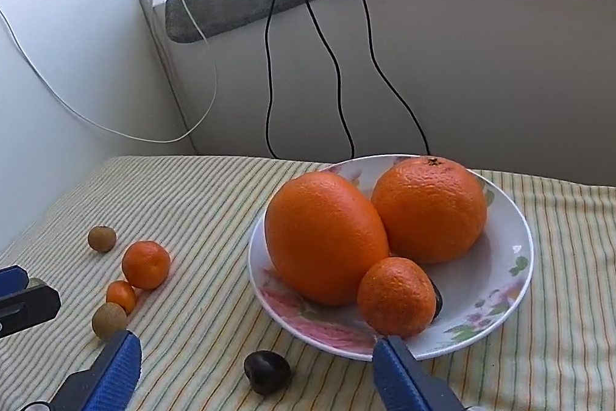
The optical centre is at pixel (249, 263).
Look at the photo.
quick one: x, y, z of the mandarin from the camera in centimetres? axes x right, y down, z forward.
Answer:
6.2, 2.4, 15.4
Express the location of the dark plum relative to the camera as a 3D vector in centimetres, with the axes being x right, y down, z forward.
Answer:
0.7, 6.7, 18.3
